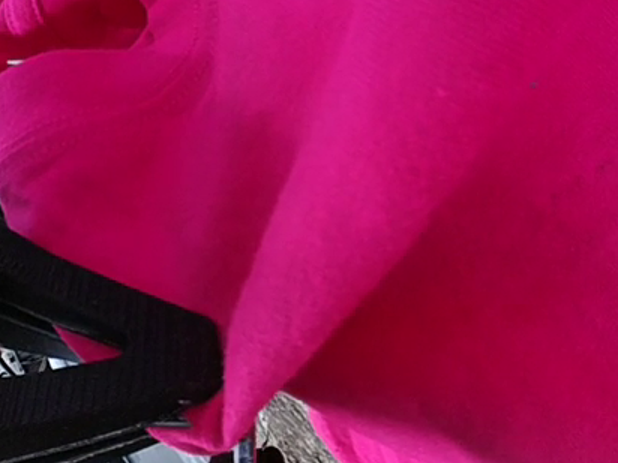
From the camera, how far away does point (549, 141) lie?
0.074 m

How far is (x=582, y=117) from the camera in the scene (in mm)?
73

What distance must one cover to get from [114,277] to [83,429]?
3.3cm

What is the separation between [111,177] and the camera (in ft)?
0.299

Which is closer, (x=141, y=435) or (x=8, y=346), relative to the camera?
(x=141, y=435)

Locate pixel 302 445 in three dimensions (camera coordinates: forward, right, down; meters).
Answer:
(0.235, -0.001, 0.104)

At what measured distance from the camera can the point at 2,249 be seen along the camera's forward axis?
0.080 m

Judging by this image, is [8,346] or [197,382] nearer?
[197,382]

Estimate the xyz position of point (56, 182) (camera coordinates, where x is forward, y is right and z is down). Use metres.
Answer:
(0.089, -0.048, -0.009)

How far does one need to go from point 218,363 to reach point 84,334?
2.4cm

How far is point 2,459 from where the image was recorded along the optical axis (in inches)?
2.35

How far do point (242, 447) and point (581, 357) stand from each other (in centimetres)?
6.1

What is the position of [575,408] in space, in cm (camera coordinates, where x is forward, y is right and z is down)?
(8.0, 4.8, 3.2)

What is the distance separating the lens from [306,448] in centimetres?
23.3

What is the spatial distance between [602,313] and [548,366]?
0.043ft

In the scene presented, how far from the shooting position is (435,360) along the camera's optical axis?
8.5cm

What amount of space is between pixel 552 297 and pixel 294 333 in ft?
0.141

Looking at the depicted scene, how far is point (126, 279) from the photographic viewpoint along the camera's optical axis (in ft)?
0.299

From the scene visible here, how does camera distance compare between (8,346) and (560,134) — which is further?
(8,346)

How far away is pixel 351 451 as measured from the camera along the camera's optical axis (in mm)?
195
